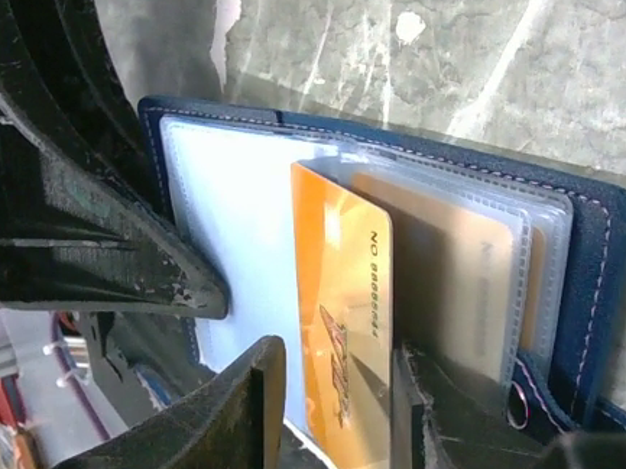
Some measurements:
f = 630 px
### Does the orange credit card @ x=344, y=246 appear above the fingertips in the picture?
Yes.

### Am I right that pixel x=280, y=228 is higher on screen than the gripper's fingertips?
Yes.

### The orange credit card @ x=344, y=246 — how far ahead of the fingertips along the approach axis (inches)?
Approximately 0.7in.

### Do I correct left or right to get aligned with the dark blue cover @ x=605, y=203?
Right.

